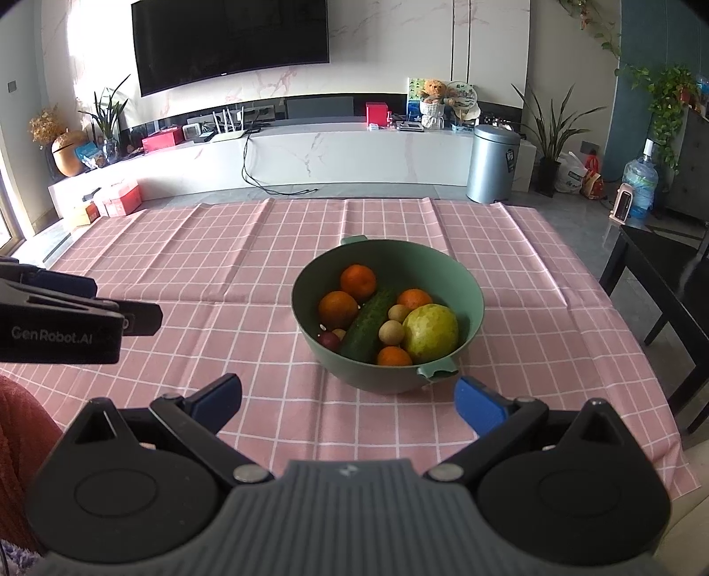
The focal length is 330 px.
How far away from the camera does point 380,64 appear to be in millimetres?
1534

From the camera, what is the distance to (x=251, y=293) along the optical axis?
0.452m

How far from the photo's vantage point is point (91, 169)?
167.0 centimetres

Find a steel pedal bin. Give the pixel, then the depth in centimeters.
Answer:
(492, 163), 143.3 centimeters

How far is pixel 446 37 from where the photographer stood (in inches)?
54.82

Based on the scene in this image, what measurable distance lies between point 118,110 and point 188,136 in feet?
2.001

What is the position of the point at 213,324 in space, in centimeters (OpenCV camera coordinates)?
(-17.9, 3.4, 41.2)

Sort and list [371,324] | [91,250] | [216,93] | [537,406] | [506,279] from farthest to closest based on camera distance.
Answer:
[216,93], [91,250], [506,279], [371,324], [537,406]

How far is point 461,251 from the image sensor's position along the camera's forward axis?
0.531 metres

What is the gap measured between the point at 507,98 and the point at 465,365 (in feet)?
6.521

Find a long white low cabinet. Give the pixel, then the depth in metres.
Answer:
[309,155], 1.687 metres

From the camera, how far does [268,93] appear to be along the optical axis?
1657mm

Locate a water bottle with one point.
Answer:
[640, 181]

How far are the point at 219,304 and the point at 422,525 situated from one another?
448 millimetres

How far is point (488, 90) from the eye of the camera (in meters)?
1.582

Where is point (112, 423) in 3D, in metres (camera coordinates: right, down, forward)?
(-0.059, 0.031, 0.062)

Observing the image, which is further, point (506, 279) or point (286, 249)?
point (286, 249)

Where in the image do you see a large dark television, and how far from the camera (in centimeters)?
(231, 40), 133.2 centimeters

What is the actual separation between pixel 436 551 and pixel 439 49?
2091 millimetres

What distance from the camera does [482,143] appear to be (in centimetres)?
141.4

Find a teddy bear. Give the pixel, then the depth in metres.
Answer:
[433, 90], 1.554 metres

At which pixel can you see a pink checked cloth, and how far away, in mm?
(248, 283), 474 mm

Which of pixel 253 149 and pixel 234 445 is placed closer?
pixel 234 445
